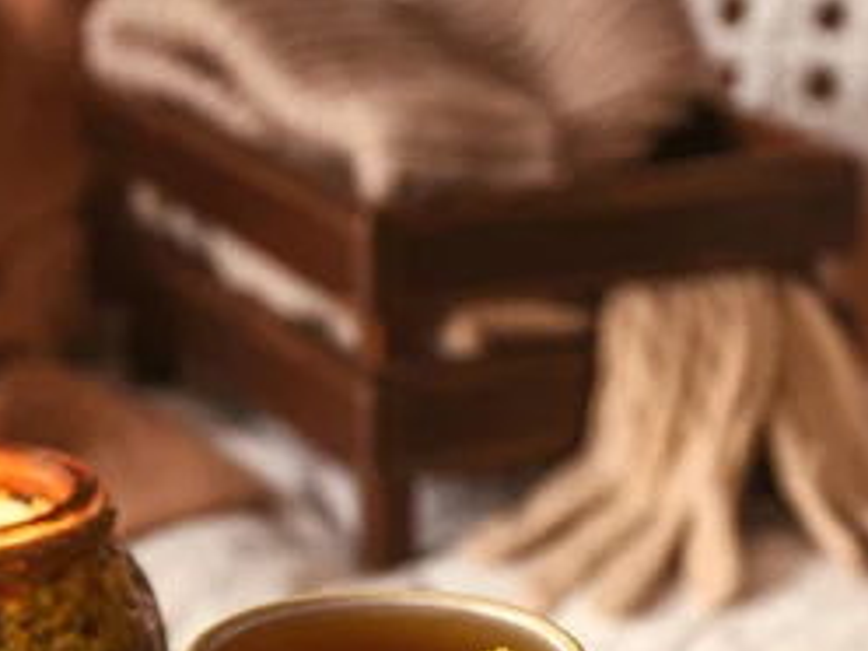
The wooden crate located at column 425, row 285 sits 146.7cm from the camera.
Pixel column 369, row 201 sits 146.1cm from the camera.
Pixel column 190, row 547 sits 145.7cm from the camera.
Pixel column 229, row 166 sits 156.4cm from the camera.
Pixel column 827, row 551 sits 144.4cm from the camera.
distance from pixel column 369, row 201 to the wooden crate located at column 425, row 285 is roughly 4.0cm
